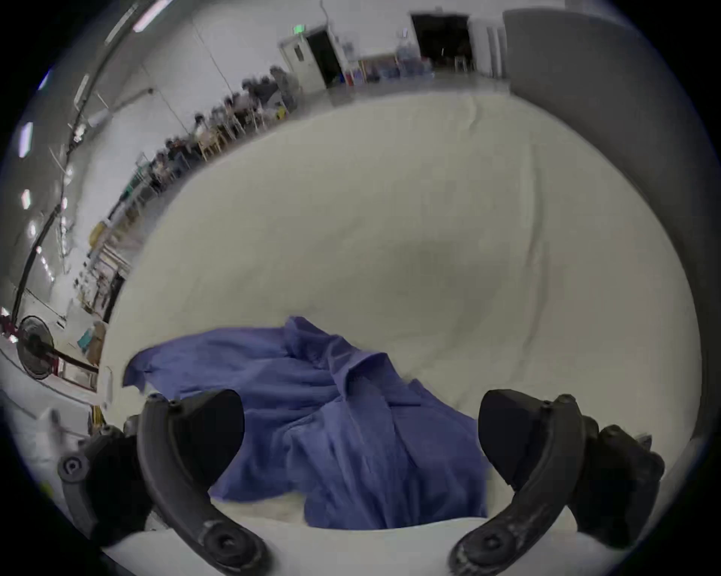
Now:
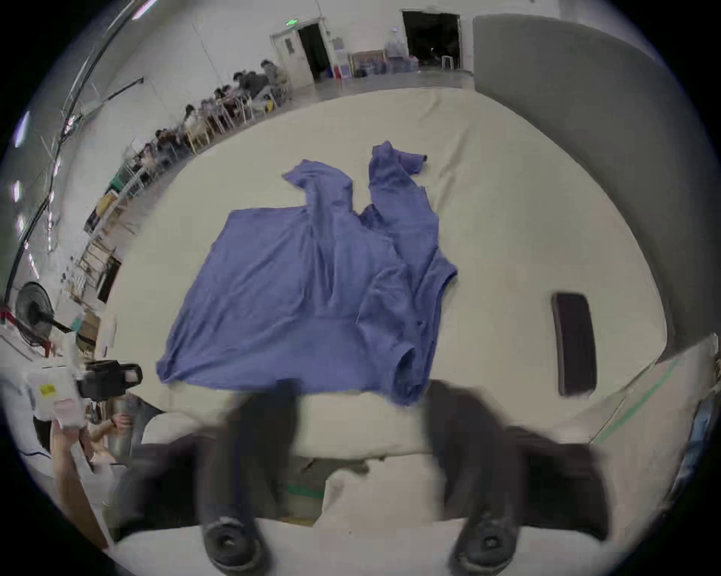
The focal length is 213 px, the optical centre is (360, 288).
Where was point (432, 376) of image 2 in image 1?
hidden
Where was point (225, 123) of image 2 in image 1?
[237, 132]
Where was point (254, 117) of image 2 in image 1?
[265, 125]
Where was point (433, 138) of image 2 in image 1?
[497, 169]
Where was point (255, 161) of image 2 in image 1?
[246, 194]
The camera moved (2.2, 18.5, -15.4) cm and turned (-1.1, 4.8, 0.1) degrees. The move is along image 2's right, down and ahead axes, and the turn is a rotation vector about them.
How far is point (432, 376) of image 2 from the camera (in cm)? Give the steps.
Match in image 1: hidden, so can't triangulate
Depth by eye ≈ 22.4 cm
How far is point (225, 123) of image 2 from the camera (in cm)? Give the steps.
Match in image 1: (237, 132)
Lens distortion: too large to triangulate
Depth by eye ≈ 359.1 cm
